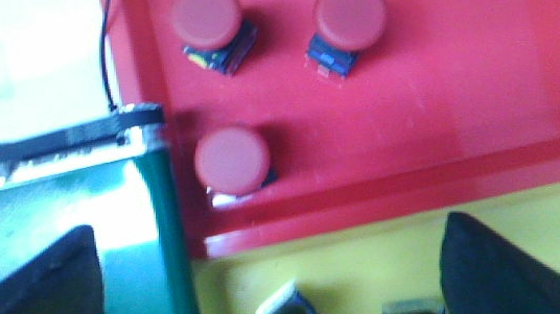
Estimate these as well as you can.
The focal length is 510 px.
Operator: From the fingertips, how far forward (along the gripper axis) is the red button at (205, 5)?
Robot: To be level with the red button at (205, 5), the gripper must still advance 17.4 centimeters.
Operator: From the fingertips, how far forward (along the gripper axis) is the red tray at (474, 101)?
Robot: To be level with the red tray at (474, 101), the gripper must still advance 21.7 centimeters.
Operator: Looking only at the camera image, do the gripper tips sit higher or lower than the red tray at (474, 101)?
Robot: The gripper tips are lower in the camera image.
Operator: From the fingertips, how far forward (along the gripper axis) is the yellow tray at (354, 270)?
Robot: To be level with the yellow tray at (354, 270), the gripper must still advance 17.4 centimeters.
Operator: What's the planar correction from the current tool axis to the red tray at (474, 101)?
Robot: To center the red tray at (474, 101) on the tool axis, the gripper moves 12.9 centimeters to the right and 3.5 centimeters down.
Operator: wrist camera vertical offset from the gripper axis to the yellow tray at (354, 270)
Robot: In the gripper frame, the yellow tray at (354, 270)'s up/down displacement from the approach line is 13.3 centimeters down.
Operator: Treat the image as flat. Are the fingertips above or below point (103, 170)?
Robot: In the image, the fingertips are below point (103, 170).
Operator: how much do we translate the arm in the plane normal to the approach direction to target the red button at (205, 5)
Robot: The gripper is lined up with the red button at (205, 5) once it moves 3.6 centimeters to the left and 3.2 centimeters up.
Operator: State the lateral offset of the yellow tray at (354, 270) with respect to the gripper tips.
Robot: Lining my fingers up with the yellow tray at (354, 270) takes a sideways move of 5.1 centimeters to the right.
